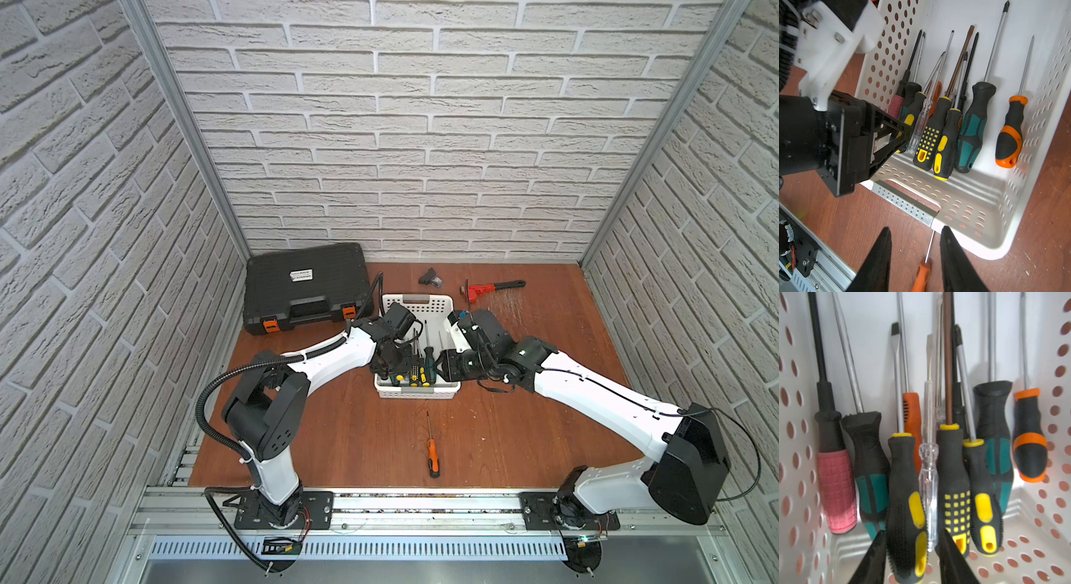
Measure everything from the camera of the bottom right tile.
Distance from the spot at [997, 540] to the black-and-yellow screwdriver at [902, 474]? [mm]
84 mm
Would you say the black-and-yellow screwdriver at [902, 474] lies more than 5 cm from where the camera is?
Yes
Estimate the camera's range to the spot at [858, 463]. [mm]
106 mm
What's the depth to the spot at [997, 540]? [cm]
12.0 cm
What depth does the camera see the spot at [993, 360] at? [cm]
14.2 cm
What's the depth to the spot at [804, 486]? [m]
0.091 m
